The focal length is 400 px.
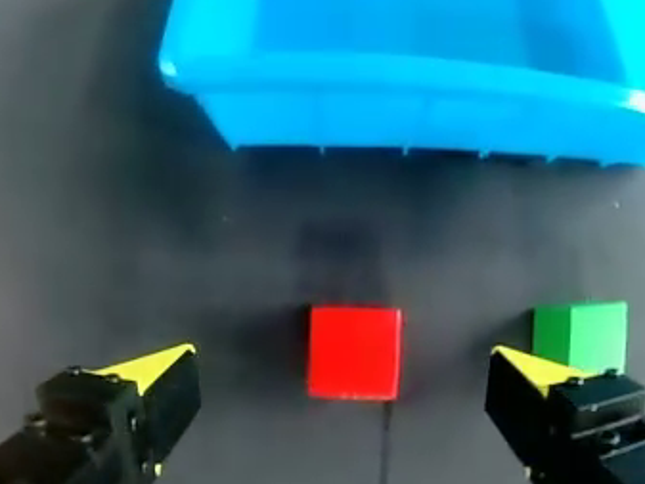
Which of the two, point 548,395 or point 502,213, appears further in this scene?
point 502,213

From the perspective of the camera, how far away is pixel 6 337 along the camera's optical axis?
0.16 m

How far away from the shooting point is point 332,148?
0.17 metres

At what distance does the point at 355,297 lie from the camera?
6.19 inches

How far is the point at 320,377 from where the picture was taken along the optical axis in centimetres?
12.7

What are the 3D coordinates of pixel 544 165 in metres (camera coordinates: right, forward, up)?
(0.101, 0.161, 0.033)

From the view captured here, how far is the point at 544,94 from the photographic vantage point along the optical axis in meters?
0.09

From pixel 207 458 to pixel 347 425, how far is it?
0.06 m

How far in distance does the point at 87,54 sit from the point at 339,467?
0.790 feet

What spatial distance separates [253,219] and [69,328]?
0.10 m

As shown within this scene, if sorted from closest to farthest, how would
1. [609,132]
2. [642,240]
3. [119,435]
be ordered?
1. [119,435]
2. [609,132]
3. [642,240]

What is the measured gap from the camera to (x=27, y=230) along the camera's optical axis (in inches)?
6.48

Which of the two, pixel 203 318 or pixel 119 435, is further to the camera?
pixel 203 318

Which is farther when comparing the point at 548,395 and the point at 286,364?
the point at 286,364

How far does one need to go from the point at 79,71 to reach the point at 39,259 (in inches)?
4.02

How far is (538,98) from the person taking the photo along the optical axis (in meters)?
0.10

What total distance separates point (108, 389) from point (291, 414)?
93mm

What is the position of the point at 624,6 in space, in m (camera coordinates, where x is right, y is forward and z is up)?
(0.173, 0.152, 0.131)

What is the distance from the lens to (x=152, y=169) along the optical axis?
167 millimetres

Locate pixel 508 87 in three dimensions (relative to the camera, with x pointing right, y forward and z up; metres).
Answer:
(0.050, 0.094, 0.041)

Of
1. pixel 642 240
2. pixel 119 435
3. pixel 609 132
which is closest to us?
pixel 119 435

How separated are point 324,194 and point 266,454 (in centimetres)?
11.1

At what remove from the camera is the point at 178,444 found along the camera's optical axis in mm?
151
